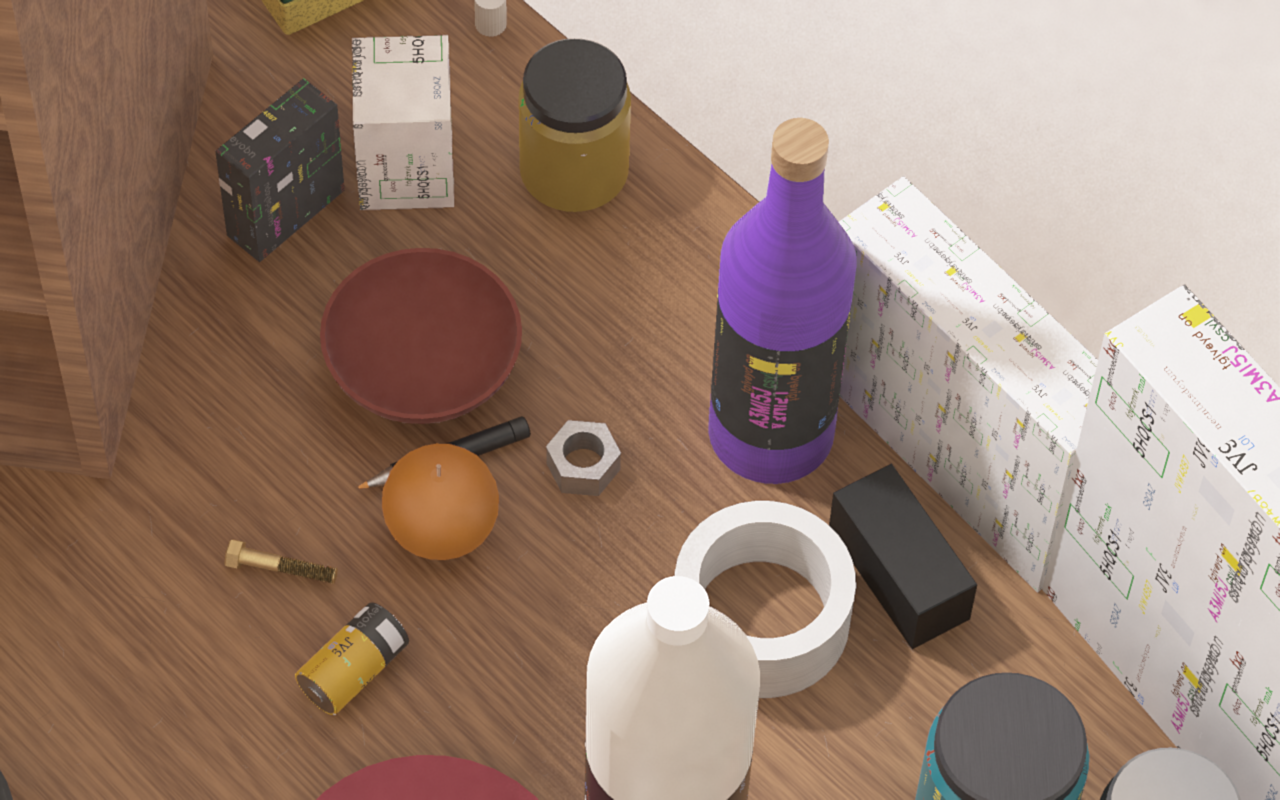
In this picture, how far from the camera is the box at column 902, row 556? (Unit: metres) Leave out the unit.

2.11

What's the z-distance of the nut at column 588, row 440 from the camera? (Unit: metres) Leave out the unit.

2.18

Depth comparison between the surface at column 373, row 83 and the surface at column 1049, row 44: which is farther?

surface at column 1049, row 44

How far is the surface at column 786, row 433 from me, looking through this camera? (Unit: metres) Leave out the unit.

2.13

For this image, determine the depth of the surface at column 989, row 233. (Unit: metres) Leave out the unit.

3.06

